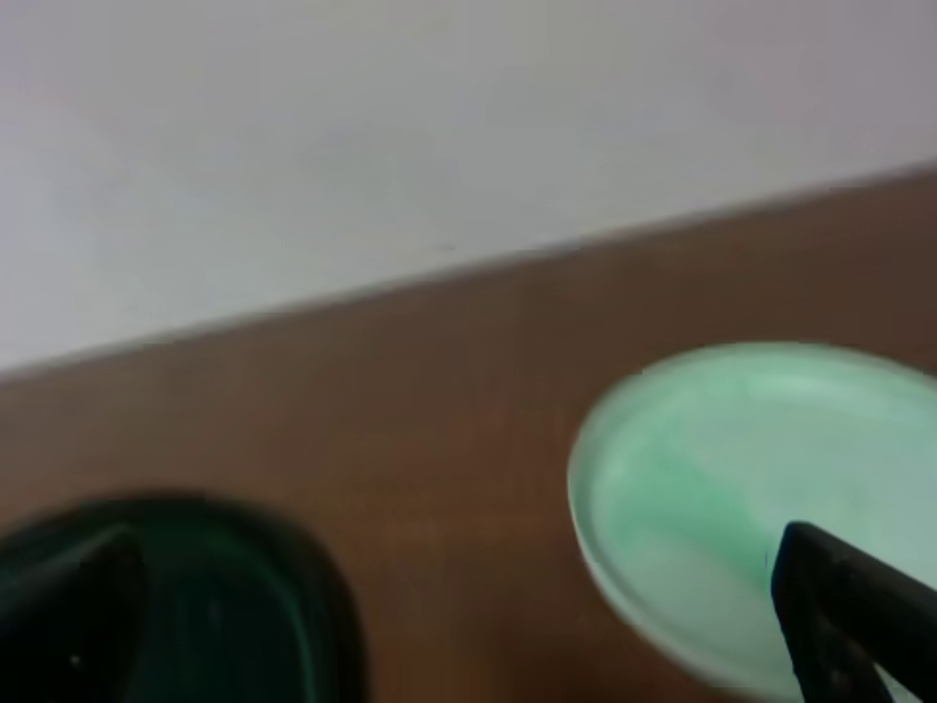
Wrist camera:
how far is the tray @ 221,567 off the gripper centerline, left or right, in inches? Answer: Should be 5 inches to the left.
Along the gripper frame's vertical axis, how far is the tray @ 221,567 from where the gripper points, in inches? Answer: Move the gripper 7 inches down.
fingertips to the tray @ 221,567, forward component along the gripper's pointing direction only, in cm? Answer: About 19 centimeters.
